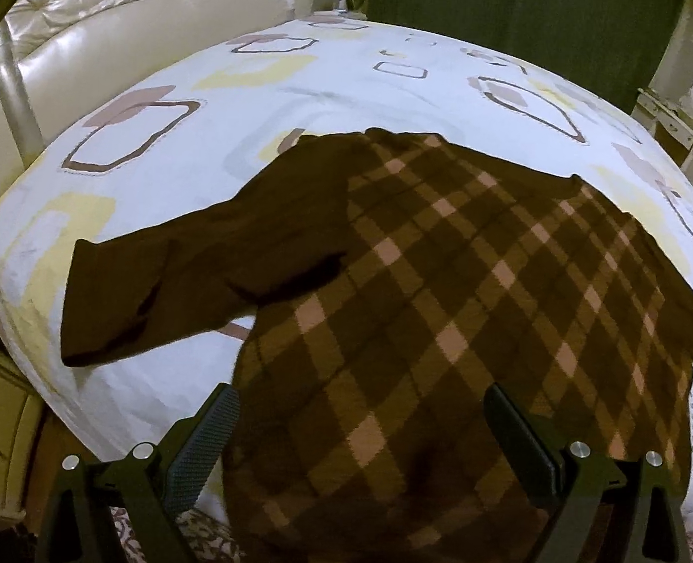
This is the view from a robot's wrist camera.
<question>Can you tell how far the white bedsheet at (169, 201) is from the camera?</question>
<answer>24.4 centimeters.</answer>
<question>Need depth of the point at (404, 501) from the camera.</question>
<answer>11.7 centimeters.</answer>
<question>I'd like the distance from the camera to the point at (164, 457).</question>
<answer>6.1 centimeters.</answer>
<question>Tell me the distance from the camera to the point at (426, 439).</question>
<answer>13.1 centimeters.</answer>
<question>Give me the range from the camera to the point at (400, 150).</question>
<answer>28.0 centimeters.</answer>
<question>I need to know which of the point at (556, 410) and the point at (564, 335) is farther from the camera.</question>
<answer>The point at (564, 335).</answer>
<question>What's the camera's distance to the point at (147, 416)?</question>
<answer>13.8 centimeters.</answer>
